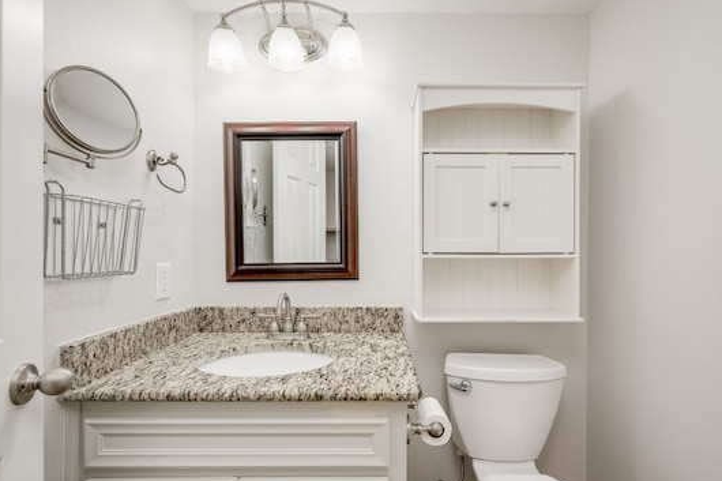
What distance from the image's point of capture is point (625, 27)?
136 cm

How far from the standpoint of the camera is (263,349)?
53.9 inches

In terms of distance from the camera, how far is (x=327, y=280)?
5.21 feet

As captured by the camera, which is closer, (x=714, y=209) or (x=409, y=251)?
(x=714, y=209)

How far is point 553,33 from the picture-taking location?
1601 mm

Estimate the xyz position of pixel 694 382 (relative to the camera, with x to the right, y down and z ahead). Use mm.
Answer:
(914, 389, 1028)

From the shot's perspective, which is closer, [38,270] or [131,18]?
[38,270]

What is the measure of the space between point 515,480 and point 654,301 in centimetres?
70

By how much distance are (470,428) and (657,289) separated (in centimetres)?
76

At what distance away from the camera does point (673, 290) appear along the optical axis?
1.11 m

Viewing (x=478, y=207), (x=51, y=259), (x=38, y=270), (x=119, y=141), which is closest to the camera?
(x=38, y=270)

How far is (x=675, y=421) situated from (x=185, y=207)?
178 centimetres

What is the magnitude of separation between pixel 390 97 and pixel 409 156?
0.81 feet

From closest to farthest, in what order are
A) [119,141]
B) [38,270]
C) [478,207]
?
[38,270]
[119,141]
[478,207]

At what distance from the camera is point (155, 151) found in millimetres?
1363

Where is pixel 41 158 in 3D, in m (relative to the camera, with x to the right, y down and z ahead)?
(-0.49, -0.12, 0.63)

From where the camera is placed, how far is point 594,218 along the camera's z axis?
1.52m

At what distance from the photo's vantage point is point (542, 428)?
4.42 ft

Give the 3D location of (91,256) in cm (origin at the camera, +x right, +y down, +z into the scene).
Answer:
(-70, 5, 106)

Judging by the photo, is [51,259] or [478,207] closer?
[51,259]

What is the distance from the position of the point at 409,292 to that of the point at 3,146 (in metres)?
1.28

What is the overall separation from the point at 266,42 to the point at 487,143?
0.95 meters

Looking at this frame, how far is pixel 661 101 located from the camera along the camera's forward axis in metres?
1.18
